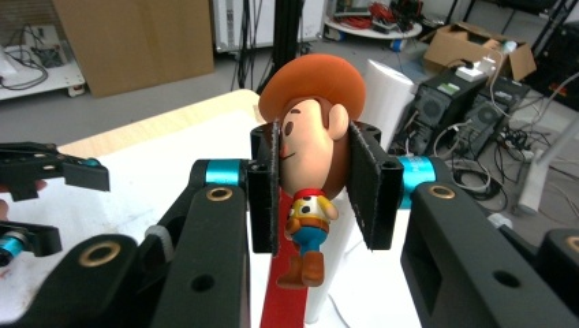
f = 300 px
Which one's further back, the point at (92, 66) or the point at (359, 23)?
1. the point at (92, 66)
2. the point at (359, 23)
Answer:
2.
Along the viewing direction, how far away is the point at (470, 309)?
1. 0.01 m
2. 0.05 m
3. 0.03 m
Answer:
2.
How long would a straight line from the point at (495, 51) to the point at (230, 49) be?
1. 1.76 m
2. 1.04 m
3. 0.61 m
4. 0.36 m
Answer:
1.
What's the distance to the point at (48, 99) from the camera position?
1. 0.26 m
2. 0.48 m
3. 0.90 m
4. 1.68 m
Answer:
4.
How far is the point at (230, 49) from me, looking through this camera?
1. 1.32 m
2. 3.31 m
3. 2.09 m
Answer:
3.
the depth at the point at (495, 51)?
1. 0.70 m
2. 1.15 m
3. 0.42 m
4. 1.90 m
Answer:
4.
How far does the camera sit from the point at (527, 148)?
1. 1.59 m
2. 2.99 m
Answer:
1.
